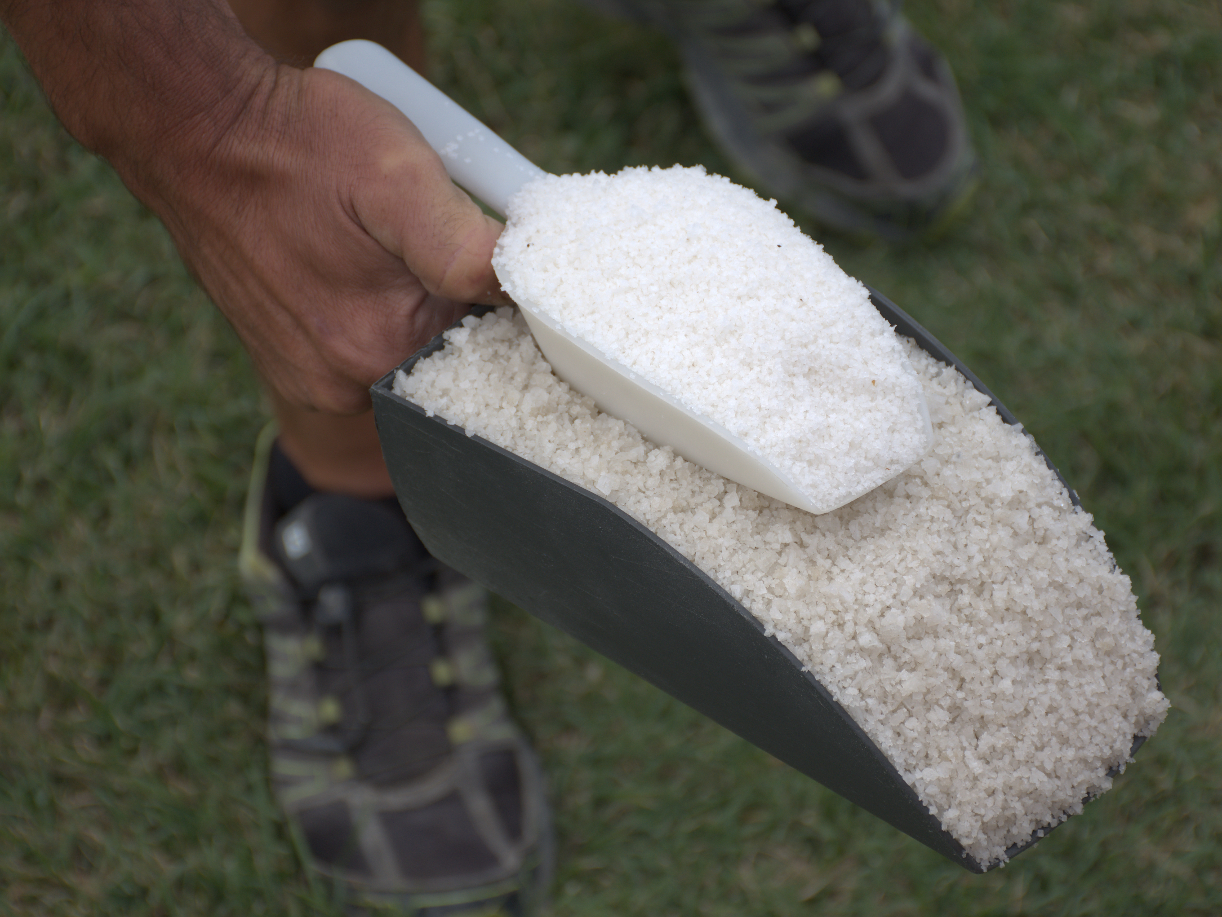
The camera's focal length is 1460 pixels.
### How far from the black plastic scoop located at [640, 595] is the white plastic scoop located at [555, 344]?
3.2 inches

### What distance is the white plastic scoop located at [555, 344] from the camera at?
17.5 inches

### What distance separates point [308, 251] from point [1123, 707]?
11.8 inches

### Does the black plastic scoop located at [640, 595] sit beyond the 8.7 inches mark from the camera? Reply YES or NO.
YES

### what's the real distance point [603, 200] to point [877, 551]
5.5 inches

